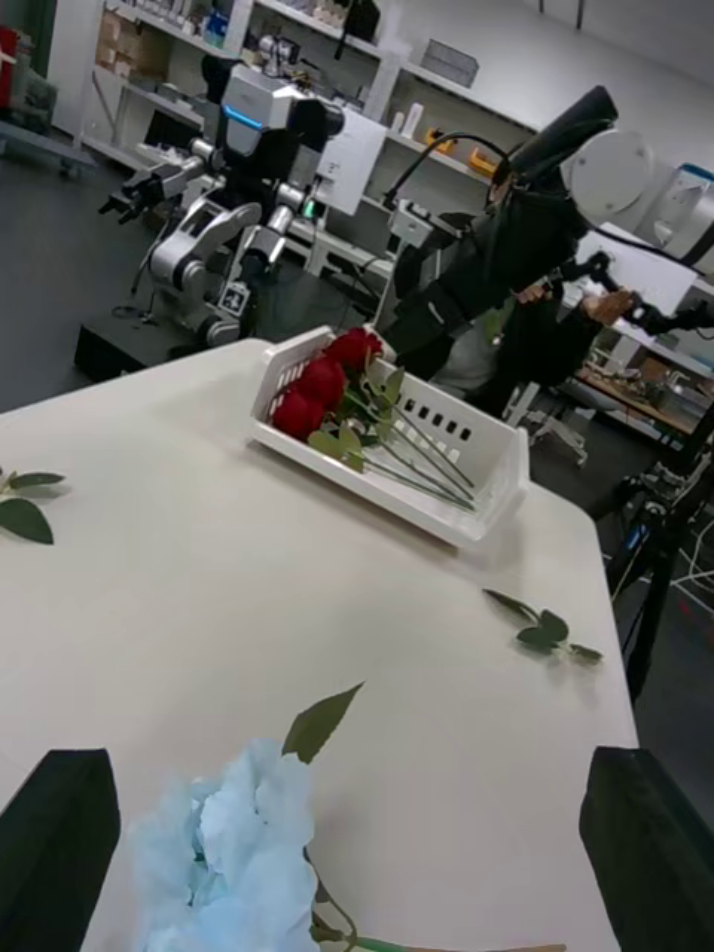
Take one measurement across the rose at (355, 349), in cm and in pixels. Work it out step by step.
Actual span ≈ 5.4 cm
Opposite edges: (342, 335), (366, 362)
Span in the image = √((366 - 342)² + (362 - 335)²) = 36 px
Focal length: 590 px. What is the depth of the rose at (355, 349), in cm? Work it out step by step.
Distance from the camera = focal length · actual span / span in the image = 590 · 5.4 / 36 = 88.5 cm
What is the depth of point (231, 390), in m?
0.880
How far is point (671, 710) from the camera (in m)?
2.114
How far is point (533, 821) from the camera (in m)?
0.445
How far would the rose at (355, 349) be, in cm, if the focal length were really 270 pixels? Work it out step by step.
Distance from the camera = focal length · actual span / span in the image = 270 · 5.4 / 36 = 40.5 cm
